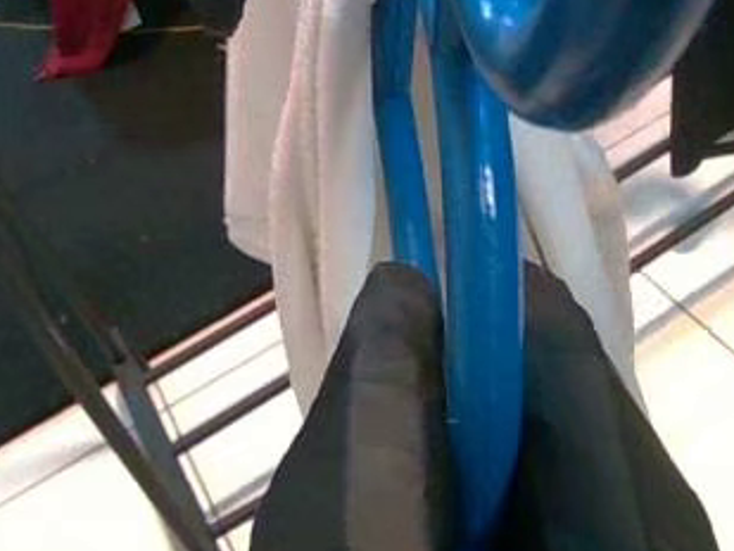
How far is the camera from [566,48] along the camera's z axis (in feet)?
0.239

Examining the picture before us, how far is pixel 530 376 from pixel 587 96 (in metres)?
0.022

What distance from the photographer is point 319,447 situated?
0.071m

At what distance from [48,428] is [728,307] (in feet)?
2.594

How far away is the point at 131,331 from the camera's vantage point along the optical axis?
122.2cm

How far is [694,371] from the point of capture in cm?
104.1

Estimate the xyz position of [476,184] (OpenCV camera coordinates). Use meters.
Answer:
(0.008, -0.007, 0.072)

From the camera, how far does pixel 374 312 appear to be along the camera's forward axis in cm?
8.2

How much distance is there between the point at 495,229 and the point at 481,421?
1.4 centimetres

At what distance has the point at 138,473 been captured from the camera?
2.641 ft

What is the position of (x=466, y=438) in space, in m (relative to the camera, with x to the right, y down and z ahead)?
(0.007, 0.011, 0.069)

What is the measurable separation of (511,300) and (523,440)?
0.033 ft

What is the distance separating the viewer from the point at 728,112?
100.2 centimetres

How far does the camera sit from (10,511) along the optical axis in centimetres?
107.5

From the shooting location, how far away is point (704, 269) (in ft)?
3.668

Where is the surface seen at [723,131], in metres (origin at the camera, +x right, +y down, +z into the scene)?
(0.387, -0.156, 1.025)
